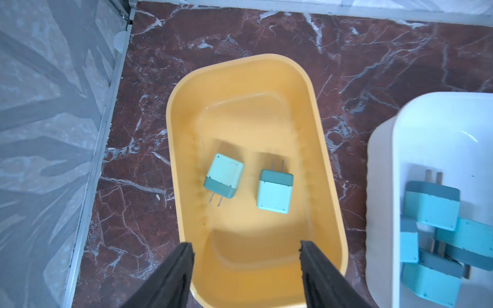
Need the left-right offset of the yellow bin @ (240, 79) wrt the fingertips. Give it in inches.
Answer:
Just about 0.3 inches left.
Along the line the hand is pointing, how far ahead of the fingertips does the yellow bin lie, in inches?
Answer:
6.7 inches.
vertical offset, wrist-cam image, gripper line to the yellow bin
Give it in inches.
Answer:
I'd say 2.6 inches up.
